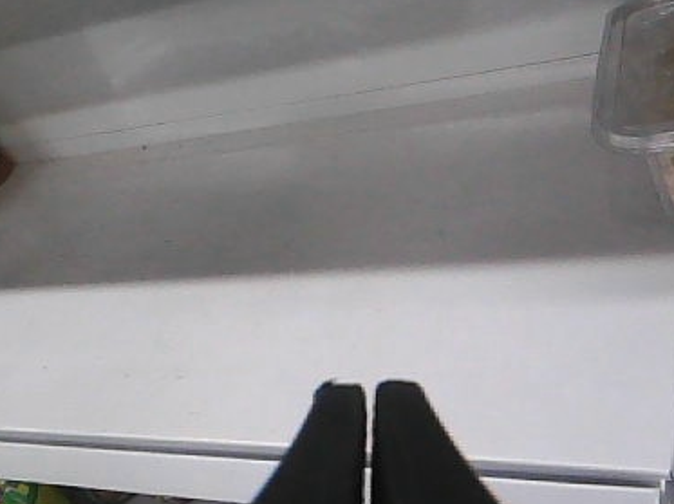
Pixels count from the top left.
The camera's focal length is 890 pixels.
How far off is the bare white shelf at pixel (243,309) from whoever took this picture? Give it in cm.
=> 60.1 cm
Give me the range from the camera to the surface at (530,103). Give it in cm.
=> 65.5 cm
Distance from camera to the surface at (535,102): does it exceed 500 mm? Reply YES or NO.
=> YES
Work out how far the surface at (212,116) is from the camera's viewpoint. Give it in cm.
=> 83.8 cm
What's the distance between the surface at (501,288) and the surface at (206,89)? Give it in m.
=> 0.412 m
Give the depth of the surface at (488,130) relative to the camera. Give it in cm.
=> 65.2 cm
